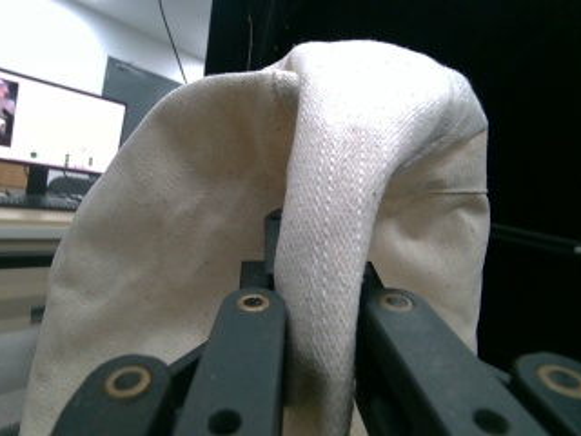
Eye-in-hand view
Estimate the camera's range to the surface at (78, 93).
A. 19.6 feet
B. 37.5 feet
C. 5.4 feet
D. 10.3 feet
C.
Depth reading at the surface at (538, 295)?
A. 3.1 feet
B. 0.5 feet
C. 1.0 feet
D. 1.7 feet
A.
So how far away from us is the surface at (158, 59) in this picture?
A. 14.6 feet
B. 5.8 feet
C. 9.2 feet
C.
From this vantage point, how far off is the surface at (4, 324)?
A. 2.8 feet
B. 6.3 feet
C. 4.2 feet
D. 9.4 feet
C.
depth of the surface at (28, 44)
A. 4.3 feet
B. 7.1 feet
B.
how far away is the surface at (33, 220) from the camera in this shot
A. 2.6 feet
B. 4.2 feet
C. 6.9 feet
B.
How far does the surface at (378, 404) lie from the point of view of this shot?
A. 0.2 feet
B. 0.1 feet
A.
